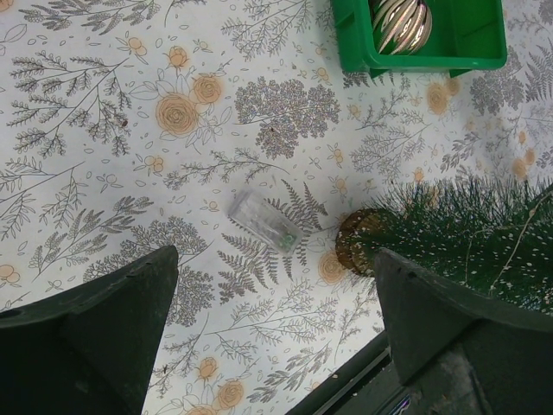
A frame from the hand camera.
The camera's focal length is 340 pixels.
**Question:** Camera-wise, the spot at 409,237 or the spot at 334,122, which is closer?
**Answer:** spot at 409,237

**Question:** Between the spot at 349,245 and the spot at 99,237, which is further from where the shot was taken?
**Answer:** spot at 349,245

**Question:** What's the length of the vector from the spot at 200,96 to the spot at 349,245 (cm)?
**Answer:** 21.6

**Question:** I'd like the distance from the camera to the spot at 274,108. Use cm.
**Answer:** 36.6

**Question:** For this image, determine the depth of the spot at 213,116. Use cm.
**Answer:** 33.7

